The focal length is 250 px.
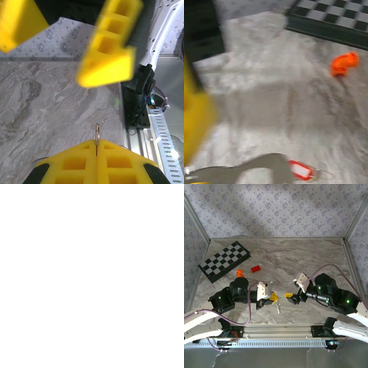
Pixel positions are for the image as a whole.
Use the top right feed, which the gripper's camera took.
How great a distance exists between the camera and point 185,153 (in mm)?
129

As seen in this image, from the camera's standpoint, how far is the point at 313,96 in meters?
0.522

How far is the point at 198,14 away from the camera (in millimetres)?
170

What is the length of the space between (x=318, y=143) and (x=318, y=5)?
0.399m

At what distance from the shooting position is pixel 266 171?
1.393ft

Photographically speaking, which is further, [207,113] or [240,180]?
[240,180]

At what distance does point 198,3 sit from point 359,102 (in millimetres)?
409

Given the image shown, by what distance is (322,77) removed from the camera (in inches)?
21.88

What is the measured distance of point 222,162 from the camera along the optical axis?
44.5cm

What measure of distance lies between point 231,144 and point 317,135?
0.153 metres

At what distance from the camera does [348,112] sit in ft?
1.601

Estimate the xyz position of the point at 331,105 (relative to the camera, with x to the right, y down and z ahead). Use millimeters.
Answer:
(112, 28, 503)

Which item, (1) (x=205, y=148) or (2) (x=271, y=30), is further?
(2) (x=271, y=30)

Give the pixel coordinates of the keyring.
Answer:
(301, 170)

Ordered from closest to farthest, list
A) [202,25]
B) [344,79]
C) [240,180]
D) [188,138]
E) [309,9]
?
[188,138], [202,25], [240,180], [344,79], [309,9]

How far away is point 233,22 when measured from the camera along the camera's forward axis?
71.6cm

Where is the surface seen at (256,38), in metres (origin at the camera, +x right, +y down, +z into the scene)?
(-0.047, -0.134, 0.662)

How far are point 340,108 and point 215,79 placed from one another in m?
0.276
